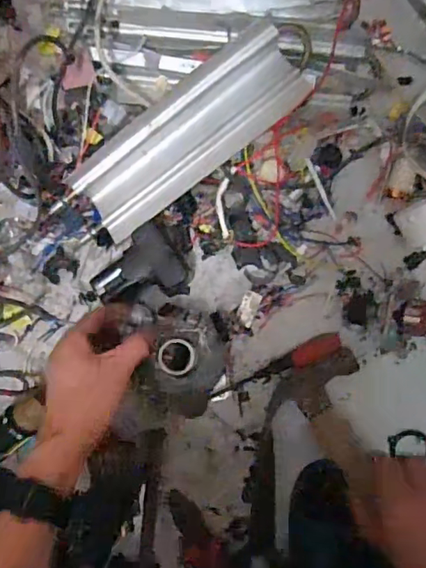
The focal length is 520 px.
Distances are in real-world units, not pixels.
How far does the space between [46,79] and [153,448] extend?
457mm

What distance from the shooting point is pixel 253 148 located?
0.587 meters

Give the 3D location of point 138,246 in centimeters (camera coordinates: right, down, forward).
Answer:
(-8.2, -4.1, 56.6)

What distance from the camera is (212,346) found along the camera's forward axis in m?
0.578

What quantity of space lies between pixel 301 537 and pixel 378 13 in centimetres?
58.7

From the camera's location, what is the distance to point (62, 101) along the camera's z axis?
1.943 feet

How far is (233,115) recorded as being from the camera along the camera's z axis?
0.572 metres

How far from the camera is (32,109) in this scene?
615mm

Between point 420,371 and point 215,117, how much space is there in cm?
36.5

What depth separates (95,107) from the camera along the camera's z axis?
0.597 m

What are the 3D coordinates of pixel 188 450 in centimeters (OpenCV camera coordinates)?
(-2.9, 19.6, 59.6)

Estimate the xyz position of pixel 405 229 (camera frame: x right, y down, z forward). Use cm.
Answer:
(21.2, -5.9, 59.5)

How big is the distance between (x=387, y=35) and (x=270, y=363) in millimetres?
384

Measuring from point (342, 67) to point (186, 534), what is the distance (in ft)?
1.857

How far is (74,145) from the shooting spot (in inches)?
24.00

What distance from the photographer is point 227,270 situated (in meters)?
0.604

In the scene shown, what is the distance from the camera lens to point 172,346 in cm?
57.1

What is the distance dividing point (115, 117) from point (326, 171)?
25.0cm
